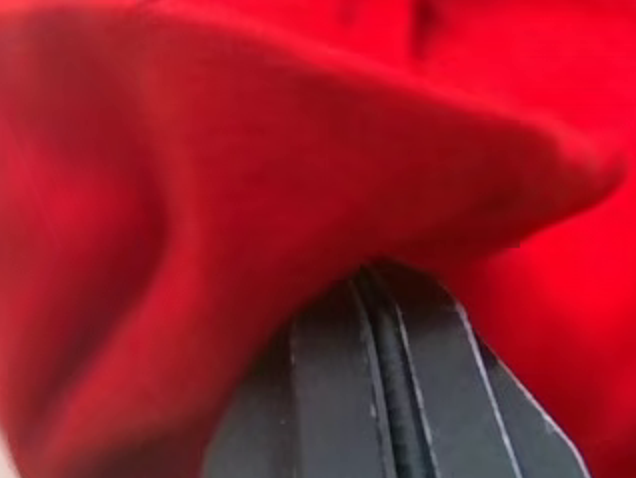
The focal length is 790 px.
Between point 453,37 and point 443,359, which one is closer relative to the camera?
point 443,359

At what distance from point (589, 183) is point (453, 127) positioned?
0.02 metres

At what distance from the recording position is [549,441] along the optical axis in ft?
0.21

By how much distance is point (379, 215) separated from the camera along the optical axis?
72 millimetres

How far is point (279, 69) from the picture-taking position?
69mm

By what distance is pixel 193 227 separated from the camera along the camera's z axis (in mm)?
76

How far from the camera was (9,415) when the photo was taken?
3.70 inches

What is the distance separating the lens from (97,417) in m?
0.09

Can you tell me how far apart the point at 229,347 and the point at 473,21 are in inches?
5.62

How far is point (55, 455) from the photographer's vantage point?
92 mm

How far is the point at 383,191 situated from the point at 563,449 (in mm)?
26

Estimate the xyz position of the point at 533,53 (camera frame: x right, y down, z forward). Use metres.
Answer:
(0.049, -0.043, 0.182)

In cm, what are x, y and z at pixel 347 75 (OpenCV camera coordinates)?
(0.2, -1.4, 6.8)

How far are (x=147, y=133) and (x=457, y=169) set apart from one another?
0.103 ft

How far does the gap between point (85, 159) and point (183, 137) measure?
0.02m

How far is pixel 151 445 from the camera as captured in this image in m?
0.09

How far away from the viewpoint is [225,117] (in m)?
0.07

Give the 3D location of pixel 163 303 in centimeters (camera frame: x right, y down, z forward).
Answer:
(-1.6, 0.6, 7.9)

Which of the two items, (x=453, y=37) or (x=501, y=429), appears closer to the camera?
(x=501, y=429)

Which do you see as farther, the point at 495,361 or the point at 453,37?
the point at 453,37

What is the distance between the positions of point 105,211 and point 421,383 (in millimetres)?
42
